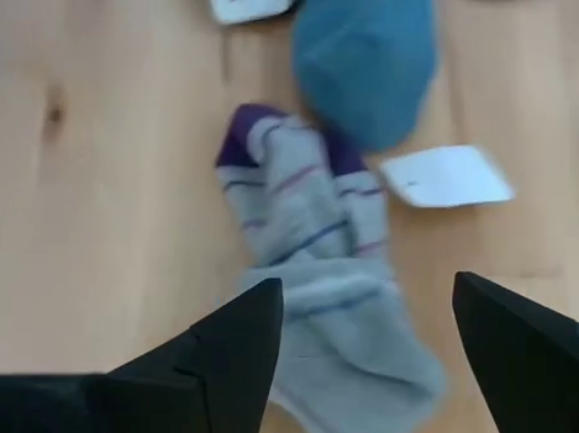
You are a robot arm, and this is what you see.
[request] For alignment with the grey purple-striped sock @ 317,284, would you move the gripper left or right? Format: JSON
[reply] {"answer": "left"}
